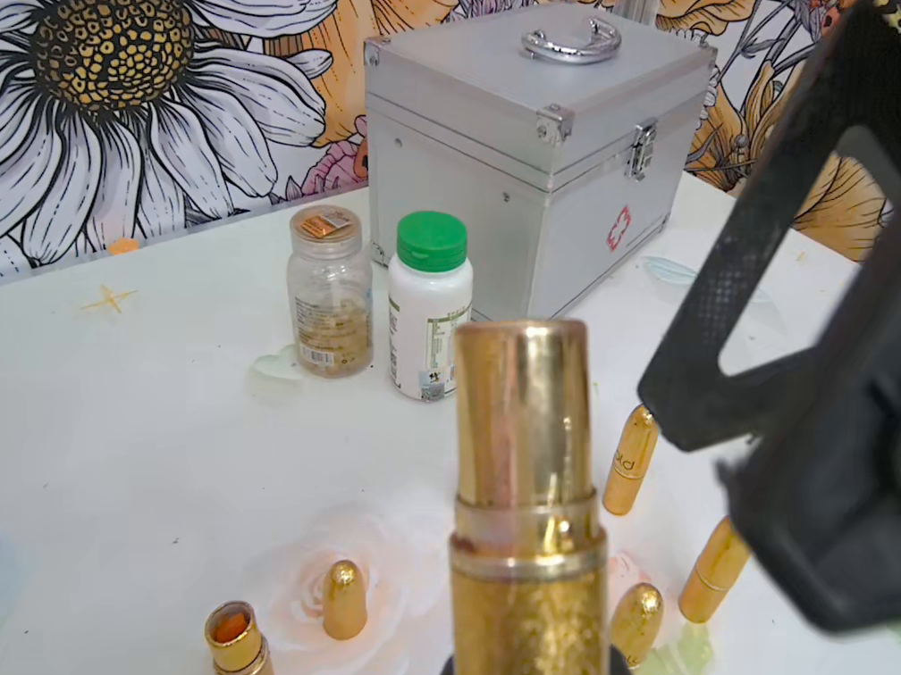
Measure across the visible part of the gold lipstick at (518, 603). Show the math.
Actual size ≈ 1.8 cm
Edge pixels: (452, 606), (606, 600)
Size in pixels = √((606 − 452)² + (606 − 600)²) = 154 px
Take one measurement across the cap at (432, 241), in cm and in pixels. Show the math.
Actual size ≈ 3.8 cm
Edge pixels: (397, 241), (467, 241)
Size in pixels = 467 − 397 = 70 px
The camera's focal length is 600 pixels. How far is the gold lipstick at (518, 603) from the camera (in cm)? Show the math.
Depth = focal length × actual size / size in pixels = 600 × 1.8 / 154 = 7.0 cm
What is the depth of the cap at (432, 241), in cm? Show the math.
Depth = focal length × actual size / size in pixels = 600 × 3.8 / 70 = 32.6 cm
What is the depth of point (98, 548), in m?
0.296
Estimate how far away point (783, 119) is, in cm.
10.8
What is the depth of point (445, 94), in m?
0.381
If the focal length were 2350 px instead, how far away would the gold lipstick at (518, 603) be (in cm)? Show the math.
Depth = focal length × actual size / size in pixels = 2350 × 1.8 / 154 = 27.5 cm
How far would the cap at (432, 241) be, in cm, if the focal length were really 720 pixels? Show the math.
Depth = focal length × actual size / size in pixels = 720 × 3.8 / 70 = 39.1 cm
